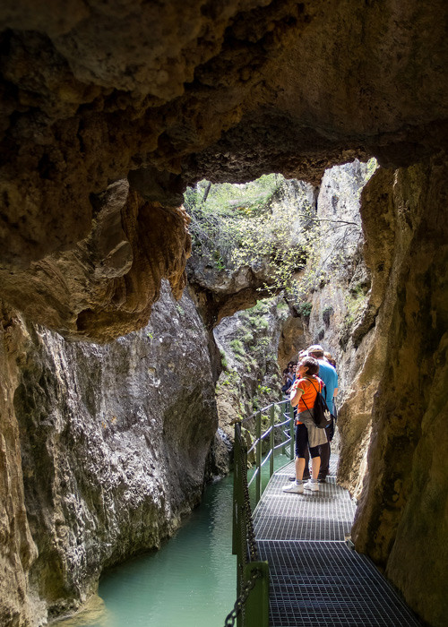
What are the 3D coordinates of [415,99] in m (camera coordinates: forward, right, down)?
(3.92, 1.41, -1.58)

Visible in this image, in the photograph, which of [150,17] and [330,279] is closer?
[150,17]

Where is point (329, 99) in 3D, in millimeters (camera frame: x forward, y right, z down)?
(3943, 781, -1586)

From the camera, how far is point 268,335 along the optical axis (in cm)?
2003

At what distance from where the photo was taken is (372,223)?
254 inches

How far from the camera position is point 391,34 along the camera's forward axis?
143 inches

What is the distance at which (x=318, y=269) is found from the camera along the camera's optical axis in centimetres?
1076

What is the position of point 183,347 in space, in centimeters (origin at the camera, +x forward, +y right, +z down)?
(1079, -83, 68)

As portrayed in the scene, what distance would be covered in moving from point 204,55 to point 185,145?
3.25 ft

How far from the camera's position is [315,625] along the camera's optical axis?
3.32m

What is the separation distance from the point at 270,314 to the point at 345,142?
1586 centimetres

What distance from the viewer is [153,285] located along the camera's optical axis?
5422 mm

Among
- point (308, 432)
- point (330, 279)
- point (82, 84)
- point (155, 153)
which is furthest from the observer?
point (330, 279)

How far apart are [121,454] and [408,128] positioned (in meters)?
5.70

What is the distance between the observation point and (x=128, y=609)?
656 cm

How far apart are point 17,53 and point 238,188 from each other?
43.1 ft

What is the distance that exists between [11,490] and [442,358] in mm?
3549

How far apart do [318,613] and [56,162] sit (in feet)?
10.6

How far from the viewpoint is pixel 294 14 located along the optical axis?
282cm

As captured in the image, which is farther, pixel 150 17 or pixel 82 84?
pixel 82 84

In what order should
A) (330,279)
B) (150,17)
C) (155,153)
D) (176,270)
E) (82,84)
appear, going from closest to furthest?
(150,17) → (82,84) → (155,153) → (176,270) → (330,279)

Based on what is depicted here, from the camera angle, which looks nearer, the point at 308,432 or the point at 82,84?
the point at 82,84

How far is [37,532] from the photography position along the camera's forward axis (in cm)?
526
